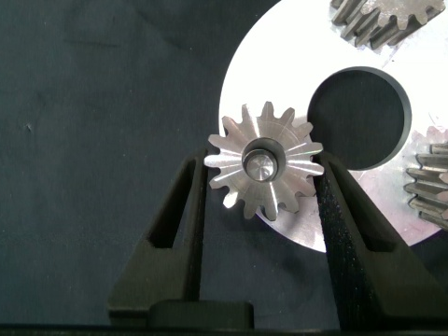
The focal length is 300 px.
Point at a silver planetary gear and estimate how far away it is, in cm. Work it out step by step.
Position in the image: (264, 163)
Endpoints: (212, 187), (308, 139)
Size in pixels = sqrt((308 - 212)^2 + (187 - 139)^2) = 107 px
Actual size: about 3.8 cm
Distance = focal length * actual size / size in pixels = 300 * 3.8 / 107 = 10.7 cm
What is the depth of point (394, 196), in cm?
15.2
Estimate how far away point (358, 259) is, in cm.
7.6
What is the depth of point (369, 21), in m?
0.133
